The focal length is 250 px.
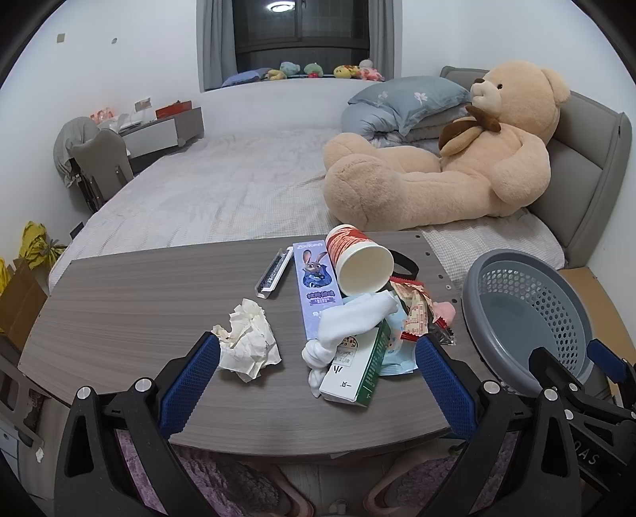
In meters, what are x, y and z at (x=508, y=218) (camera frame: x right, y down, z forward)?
(0.675, -0.170, 0.660)

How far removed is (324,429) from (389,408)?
64mm

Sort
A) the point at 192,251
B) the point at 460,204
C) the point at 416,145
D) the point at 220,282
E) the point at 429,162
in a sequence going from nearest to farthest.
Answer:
the point at 220,282
the point at 192,251
the point at 460,204
the point at 429,162
the point at 416,145

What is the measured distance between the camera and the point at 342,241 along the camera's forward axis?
0.943 feet

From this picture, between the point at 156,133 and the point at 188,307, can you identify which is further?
the point at 156,133

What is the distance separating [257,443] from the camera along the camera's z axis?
170 millimetres

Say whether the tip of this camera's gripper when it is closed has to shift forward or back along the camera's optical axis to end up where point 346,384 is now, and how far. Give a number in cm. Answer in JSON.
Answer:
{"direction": "forward", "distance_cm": 5.1}

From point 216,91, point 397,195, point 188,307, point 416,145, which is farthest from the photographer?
point 216,91

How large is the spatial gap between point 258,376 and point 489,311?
1.437 feet

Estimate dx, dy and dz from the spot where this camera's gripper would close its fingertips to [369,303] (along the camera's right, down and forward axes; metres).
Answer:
(0.040, -0.006, 0.056)

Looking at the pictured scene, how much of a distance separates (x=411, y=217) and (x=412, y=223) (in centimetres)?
2.1

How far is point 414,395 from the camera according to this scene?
202 millimetres

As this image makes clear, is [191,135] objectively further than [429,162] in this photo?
Yes

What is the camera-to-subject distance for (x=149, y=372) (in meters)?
0.212

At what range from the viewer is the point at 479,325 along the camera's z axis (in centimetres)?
23.1

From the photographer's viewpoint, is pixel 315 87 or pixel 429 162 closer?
pixel 429 162

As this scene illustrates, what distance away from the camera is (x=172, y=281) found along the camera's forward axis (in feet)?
1.051

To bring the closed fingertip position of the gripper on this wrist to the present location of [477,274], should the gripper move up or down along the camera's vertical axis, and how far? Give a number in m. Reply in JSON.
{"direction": "up", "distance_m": 0.024}

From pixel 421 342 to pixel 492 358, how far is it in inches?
7.25

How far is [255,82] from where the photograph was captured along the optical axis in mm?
1339

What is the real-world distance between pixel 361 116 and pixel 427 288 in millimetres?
1046

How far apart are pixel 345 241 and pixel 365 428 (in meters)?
0.205

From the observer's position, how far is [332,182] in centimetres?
47.5

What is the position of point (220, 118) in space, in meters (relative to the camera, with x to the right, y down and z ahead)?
(-0.724, -1.094, 1.462)

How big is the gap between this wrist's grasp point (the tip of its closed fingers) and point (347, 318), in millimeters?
65

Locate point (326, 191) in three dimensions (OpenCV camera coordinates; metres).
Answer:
(0.018, -0.159, 0.500)

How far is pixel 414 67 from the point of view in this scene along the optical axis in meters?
1.266
